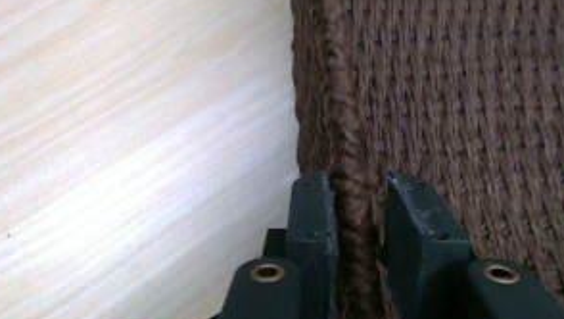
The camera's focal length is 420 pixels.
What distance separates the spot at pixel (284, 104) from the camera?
About 25 cm.

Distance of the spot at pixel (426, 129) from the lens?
About 22 cm.

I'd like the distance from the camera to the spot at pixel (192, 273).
About 21 cm.

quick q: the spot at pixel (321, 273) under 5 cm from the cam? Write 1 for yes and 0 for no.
0

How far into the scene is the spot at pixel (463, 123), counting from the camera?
About 22 cm.

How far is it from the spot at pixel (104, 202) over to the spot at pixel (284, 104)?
About 11 cm.

